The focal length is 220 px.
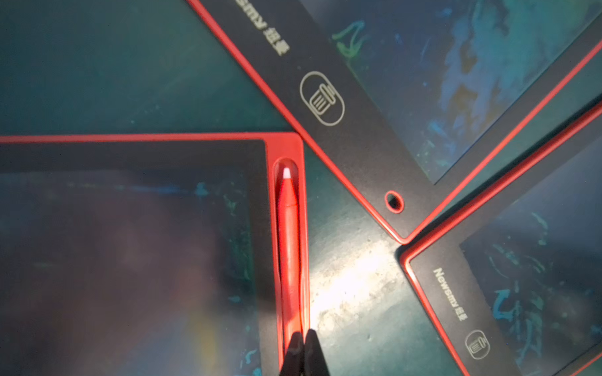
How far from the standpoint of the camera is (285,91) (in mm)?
90

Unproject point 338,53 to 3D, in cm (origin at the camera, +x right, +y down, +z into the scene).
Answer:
(1.5, -4.8, 9.0)

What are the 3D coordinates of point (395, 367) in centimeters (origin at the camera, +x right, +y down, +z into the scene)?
(5.4, 9.5, 11.8)

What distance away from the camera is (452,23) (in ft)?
0.308

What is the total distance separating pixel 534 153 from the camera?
0.357ft

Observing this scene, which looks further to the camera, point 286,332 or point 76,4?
point 286,332

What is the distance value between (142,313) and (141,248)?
2.9 cm

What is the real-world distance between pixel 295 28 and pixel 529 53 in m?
0.101

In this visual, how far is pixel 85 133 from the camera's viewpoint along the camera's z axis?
8.5 cm

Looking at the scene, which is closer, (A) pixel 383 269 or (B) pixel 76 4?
(B) pixel 76 4

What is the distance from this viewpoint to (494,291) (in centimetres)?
11.6

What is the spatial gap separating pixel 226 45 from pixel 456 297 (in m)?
0.152

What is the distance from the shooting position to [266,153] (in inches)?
3.64

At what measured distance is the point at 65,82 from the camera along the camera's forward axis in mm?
82

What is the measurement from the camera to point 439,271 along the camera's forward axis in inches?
4.31

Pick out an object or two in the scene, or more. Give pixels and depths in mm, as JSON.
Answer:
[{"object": "tablet", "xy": [126, 250], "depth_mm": 91}, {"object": "stylus", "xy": [288, 240], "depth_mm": 97}]

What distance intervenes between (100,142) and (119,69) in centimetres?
2.5

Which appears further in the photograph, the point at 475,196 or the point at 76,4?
the point at 475,196
